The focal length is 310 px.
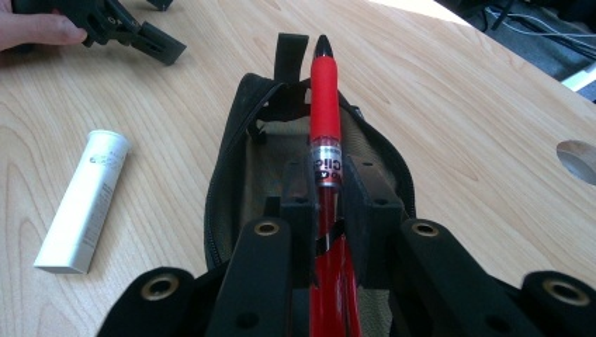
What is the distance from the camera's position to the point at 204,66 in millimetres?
286

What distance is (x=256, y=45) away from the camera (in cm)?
31.0

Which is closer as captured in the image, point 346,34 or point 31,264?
point 31,264

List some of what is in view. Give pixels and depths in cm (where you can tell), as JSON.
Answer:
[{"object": "red pen", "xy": [324, 106], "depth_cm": 15.3}, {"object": "open black pencil case", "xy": [242, 141]}]

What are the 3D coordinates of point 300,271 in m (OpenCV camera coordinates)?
(0.001, 0.028, 0.081)

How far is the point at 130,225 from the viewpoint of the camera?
0.639 feet

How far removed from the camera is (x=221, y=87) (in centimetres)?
27.2

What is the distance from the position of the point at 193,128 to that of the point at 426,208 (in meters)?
0.189

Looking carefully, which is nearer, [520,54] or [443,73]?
[443,73]

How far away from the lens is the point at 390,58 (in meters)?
0.319

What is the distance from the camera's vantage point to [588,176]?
25.8 cm

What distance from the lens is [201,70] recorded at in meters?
0.282

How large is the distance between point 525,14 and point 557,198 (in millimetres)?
1820

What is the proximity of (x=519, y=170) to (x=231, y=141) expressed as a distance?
238mm

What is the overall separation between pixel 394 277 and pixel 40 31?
302mm

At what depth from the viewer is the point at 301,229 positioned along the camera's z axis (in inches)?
3.10

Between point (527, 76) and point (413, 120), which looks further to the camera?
point (527, 76)

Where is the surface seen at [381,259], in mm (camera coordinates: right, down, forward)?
(22, 24, 79)
